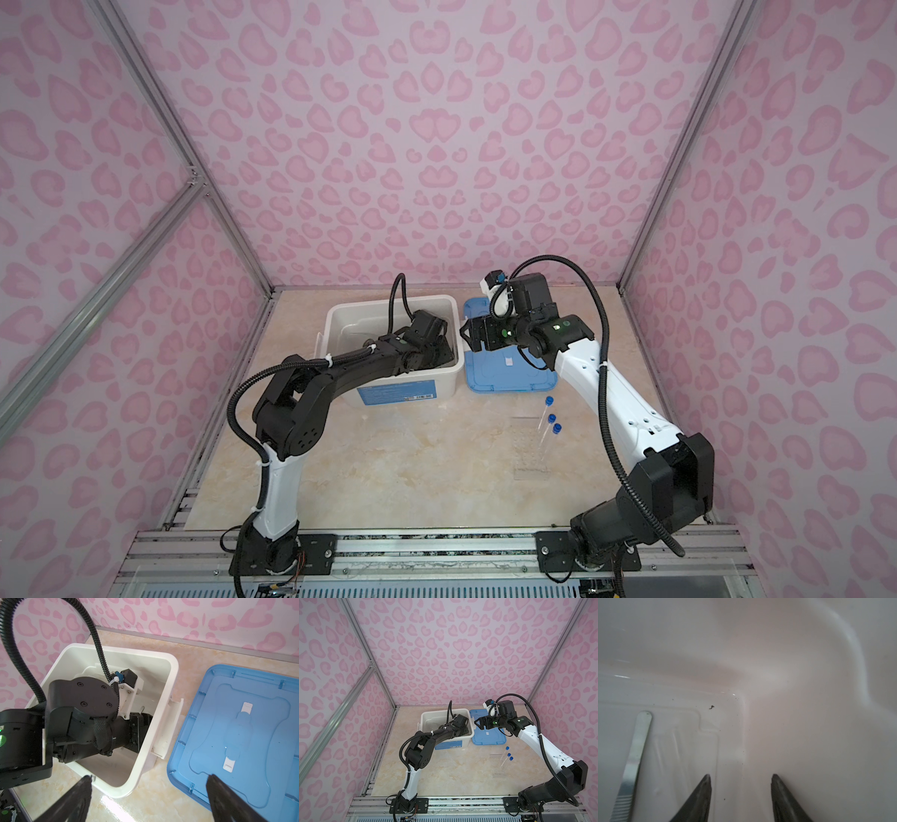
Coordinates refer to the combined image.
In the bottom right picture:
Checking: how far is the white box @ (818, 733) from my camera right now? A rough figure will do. 0.07 m
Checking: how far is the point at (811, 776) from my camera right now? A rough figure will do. 0.08 m
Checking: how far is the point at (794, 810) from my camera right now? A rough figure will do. 0.06 m
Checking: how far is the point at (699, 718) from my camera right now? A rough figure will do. 0.12 m
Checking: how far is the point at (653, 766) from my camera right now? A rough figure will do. 0.10 m
